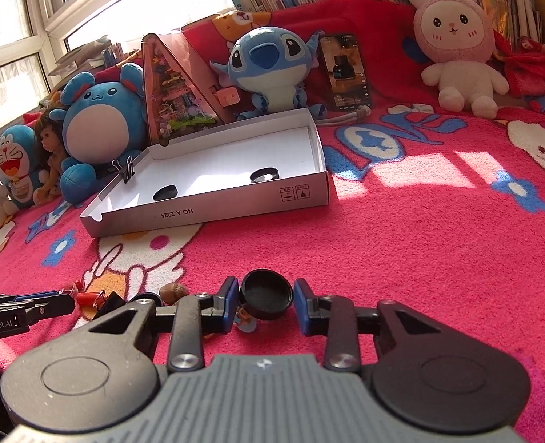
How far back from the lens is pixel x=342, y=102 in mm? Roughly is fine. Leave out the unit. 468
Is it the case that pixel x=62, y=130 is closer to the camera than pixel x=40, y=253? No.
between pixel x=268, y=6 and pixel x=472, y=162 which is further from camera pixel x=268, y=6
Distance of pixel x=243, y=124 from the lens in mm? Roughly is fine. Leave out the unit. 426
